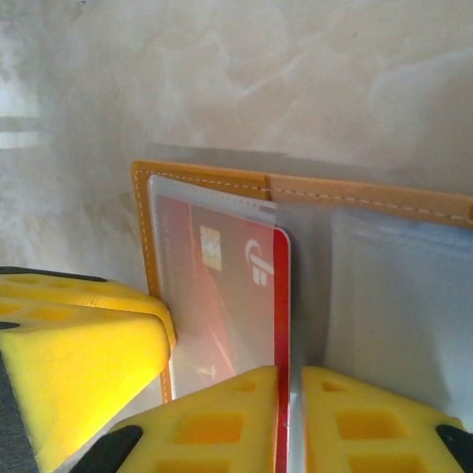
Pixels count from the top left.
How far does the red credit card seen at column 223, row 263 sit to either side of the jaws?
1.8 cm to the left
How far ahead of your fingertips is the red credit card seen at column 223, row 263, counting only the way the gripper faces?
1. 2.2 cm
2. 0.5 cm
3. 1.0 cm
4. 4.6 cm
1.
